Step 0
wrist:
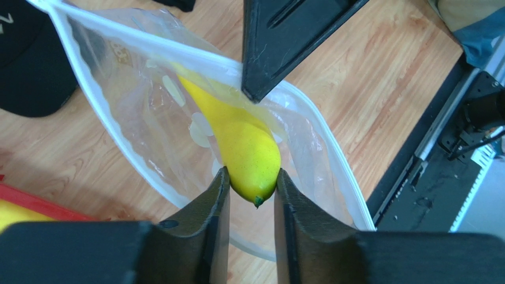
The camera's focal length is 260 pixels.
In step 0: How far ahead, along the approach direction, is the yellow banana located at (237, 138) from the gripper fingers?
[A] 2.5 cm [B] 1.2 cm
[B]
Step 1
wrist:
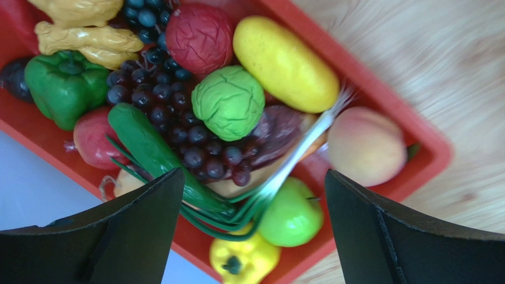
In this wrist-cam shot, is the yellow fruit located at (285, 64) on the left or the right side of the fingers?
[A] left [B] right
[B]
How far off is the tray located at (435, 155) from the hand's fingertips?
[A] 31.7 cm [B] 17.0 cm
[B]
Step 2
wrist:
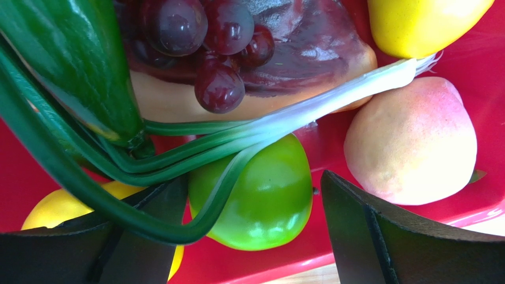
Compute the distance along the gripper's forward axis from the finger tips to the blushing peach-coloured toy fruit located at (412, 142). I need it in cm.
0.8 cm.
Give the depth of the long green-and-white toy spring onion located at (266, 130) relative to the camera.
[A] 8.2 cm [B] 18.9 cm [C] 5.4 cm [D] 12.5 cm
[D]
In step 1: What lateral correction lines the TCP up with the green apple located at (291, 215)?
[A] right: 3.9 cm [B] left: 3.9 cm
[A]
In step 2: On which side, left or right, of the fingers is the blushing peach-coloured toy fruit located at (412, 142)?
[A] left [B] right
[B]
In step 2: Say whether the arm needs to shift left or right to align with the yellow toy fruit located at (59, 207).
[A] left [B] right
[A]
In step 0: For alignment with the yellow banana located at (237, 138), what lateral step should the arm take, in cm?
Left: 0.9 cm.
